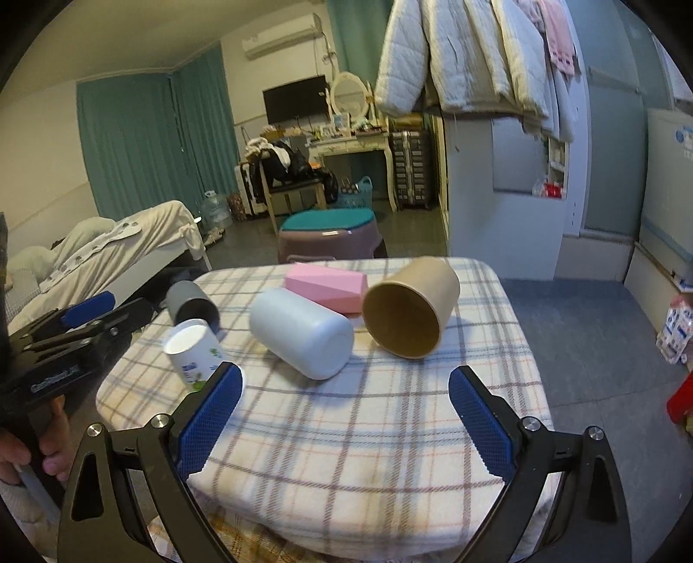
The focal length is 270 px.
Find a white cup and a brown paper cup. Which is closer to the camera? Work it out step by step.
White cup: pixel (311, 337), depth ≈ 22.9 cm
Brown paper cup: pixel (407, 311), depth ≈ 31.2 cm
Depths: 22.9 < 31.2
Answer: white cup
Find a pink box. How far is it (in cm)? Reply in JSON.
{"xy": [338, 290], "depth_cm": 32.1}
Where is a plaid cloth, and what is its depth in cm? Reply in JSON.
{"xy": [359, 464], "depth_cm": 18.1}
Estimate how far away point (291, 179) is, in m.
1.787
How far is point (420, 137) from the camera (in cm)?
188.3
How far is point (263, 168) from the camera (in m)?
1.683
